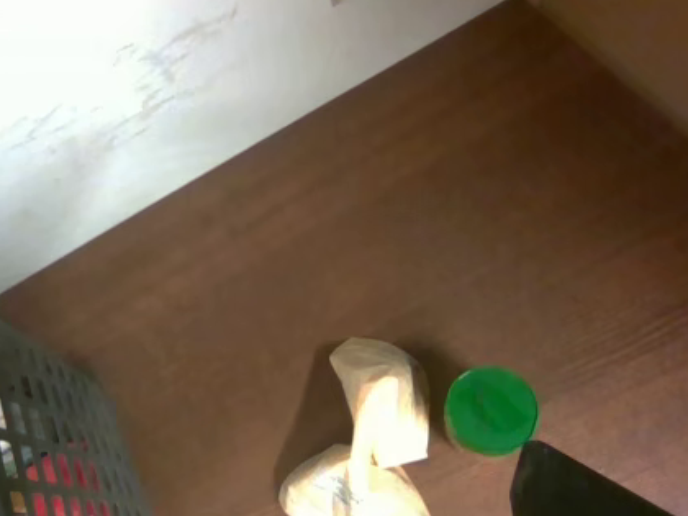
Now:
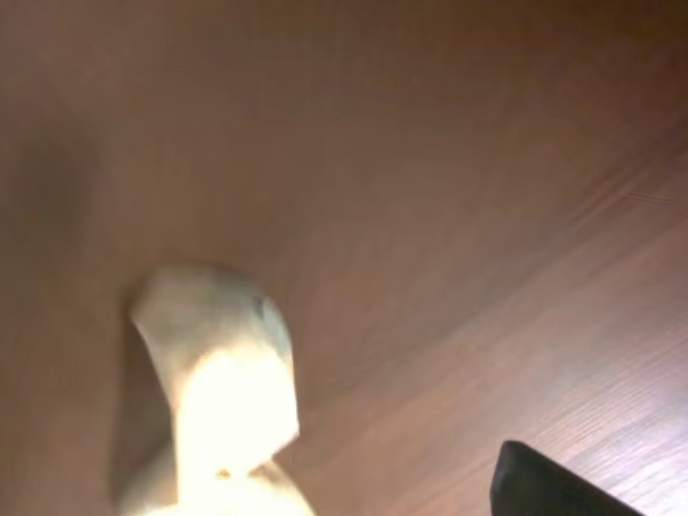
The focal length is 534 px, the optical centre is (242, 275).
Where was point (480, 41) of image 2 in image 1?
[569, 226]
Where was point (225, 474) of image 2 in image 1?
[374, 462]
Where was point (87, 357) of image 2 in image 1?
[278, 386]
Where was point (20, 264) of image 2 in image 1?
[244, 320]
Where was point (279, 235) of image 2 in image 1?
[423, 325]
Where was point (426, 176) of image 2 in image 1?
[528, 301]
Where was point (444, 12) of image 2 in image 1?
[545, 206]
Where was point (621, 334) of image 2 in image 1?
[671, 426]
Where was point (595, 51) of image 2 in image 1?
[648, 240]
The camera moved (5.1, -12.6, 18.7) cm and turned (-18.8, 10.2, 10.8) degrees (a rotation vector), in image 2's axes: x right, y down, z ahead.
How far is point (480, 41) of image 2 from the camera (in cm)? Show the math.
Same point in image 1: (569, 226)
Lens distortion: small
Corrected for the turn = (569, 226) rotated by (18.8, -10.2, -10.8) degrees = (444, -5)
Disparity in y = -5 - 41 = -46 px
Pixels from centre = -5 - 275 = -280 px
Depth = (focal length * move down - pixels from centre * move ahead) / disparity = (534 * (-12.6) - (-280) * 18.7) / (-46) = (-6728.4 - (-5236)) / (-46) = -1492.4 / (-46) = 32.4 cm
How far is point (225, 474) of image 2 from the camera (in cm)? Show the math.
Same point in image 1: (374, 462)
Lens distortion: small
Corrected for the turn = (374, 462) rotated by (18.8, -10.2, -10.8) degrees = (286, 261)
Disparity in y = 261 - 474 = -213 px
Pixels from centre = 261 - 275 = -14 px
Depth = (focal length * move down - pixels from centre * move ahead) / disparity = (534 * (-12.6) - (-14) * 18.7) / (-213) = (-6728.4 - (-261.8)) / (-213) = -6466.6 / (-213) = 30.4 cm
